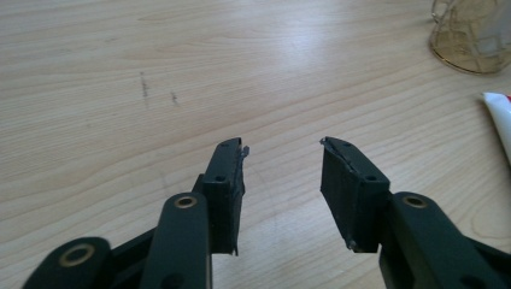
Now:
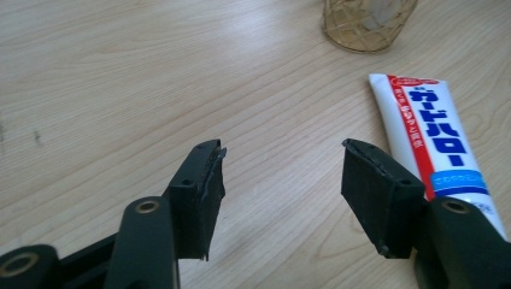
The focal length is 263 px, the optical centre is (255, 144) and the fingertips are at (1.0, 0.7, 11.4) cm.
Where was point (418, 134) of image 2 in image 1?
out of view
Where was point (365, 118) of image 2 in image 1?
[479, 133]
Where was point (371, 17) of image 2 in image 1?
[494, 38]
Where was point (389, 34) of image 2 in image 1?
[505, 59]
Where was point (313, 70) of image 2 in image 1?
[423, 82]
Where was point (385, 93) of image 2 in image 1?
[503, 111]
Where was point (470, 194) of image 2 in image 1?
out of view
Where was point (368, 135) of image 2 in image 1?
[482, 149]
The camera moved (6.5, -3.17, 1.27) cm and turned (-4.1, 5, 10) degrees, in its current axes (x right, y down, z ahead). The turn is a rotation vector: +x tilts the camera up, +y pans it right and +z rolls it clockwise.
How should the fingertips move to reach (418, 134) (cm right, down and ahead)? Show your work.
In image 1: out of view, so can't triangulate
Depth ≈ 15.8 cm
Right of the camera = (x - centre x) × depth / focal length = (418 - 255) × 15.8 / 263 = 9.8 cm
Down from the camera = (y - centre y) × depth / focal length = (134 - 144) × 15.8 / 263 = -0.6 cm
Offset = (right, down, depth) - fingertips = (9.8, -0.6, 15.8) - (1.0, 0.7, 11.4) = (8.8, -1.3, 4.4) cm
Between the fingers? no
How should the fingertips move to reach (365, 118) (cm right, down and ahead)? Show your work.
In image 1: (479, 133)
Lens distortion: small
Corrected for the turn = (479, 133) rotated by (4.1, -5, -10) degrees = (438, 81)
Disparity in x = 438 - 365 = 73 px
Pixels from centre = 438 - 255 = 183 px
Depth = (focal length × move right - pixels from centre × move ahead) / disparity = (263 × 6.5 - 183 × 1.27) / 73 = (1709.5 - 232.41) / 73 = 1477.09 / 73 = 20.2 cm
Right of the camera = (x - centre x) × depth / focal length = (365 - 255) × 20.2 / 263 = 8.4 cm
Down from the camera = (y - centre y) × depth / focal length = (118 - 144) × 20.2 / 263 = -2.0 cm
Offset = (right, down, depth) - fingertips = (8.4, -2.0, 20.2) - (1.0, 0.7, 11.4) = (7.4, -2.7, 8.8) cm
Between the fingers? no
